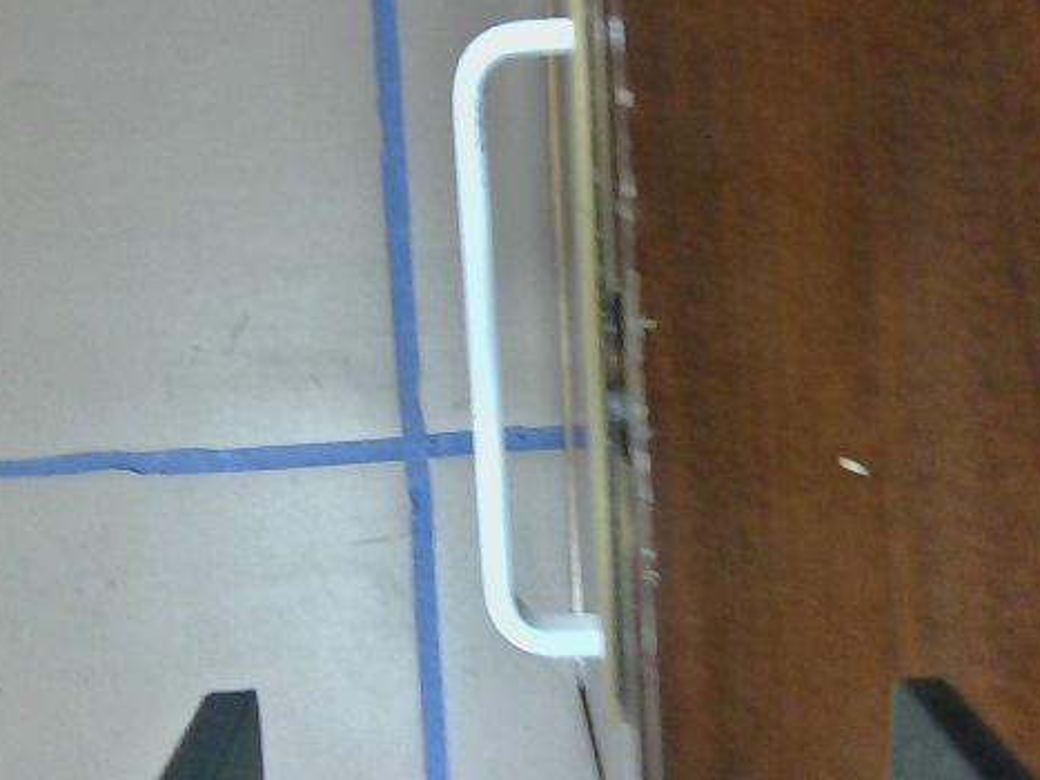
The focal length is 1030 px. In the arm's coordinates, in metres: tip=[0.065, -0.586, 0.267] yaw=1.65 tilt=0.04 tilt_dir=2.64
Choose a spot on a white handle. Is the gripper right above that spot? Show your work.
White handle: at (540, 634)
Going straight down, the gripper lands at: (509, 423)
Error right in the image ~ 0.002 m
Error up in the image ~ -0.033 m
Image right, in the arm's axes = (cos(yaw), sin(yaw)) = (cos(1.65), sin(1.65)) = (-0.079, 0.997)
Image up, in the arm's axes = (-sin(yaw), cos(yaw)) = (-0.997, -0.079)
Move = error right * image right + error up * image up = 0.002 * (-0.079, 0.997) + (-0.033) * (-0.997, -0.079) = (0.033, 0.005) m
Goal = tip + move = (0.065, -0.586) + (0.033, 0.005) = (0.098, -0.581) m
Length of the move = sqrt(0.033**2 + 0.005**2) = 0.033 m
Lined up (within 0.02 m)? 0.033 >= 0.02, so no
